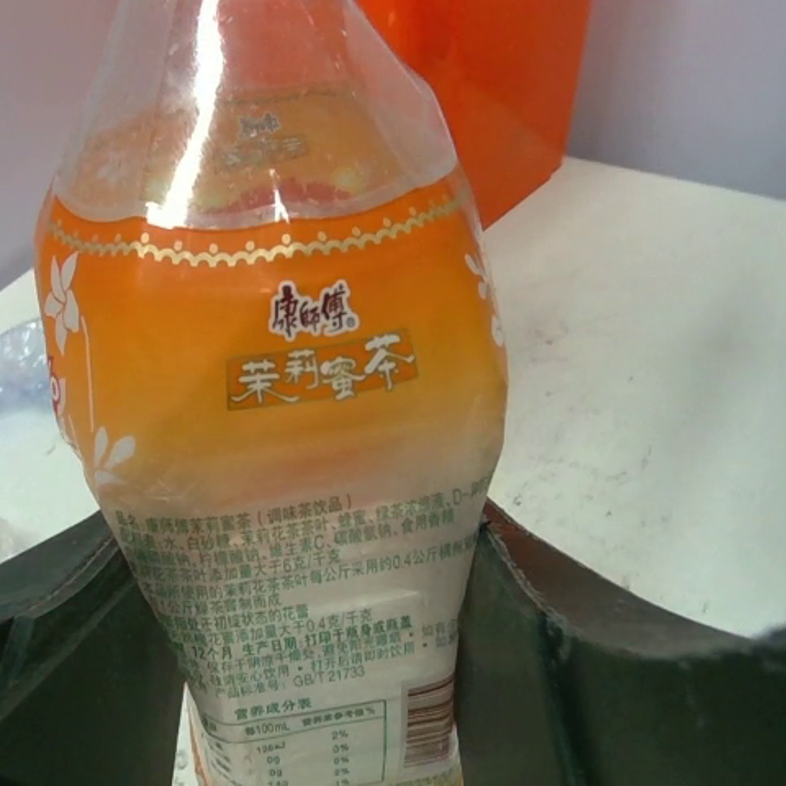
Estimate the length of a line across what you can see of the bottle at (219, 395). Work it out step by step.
Real size: about 6.0 cm
Endpoints: (61, 402), (506, 383)
Size in the image = sqrt((506 - 61)^2 + (402 - 383)^2) = 445 px
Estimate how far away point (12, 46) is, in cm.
61.7
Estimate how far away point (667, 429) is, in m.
0.476
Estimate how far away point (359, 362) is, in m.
0.087
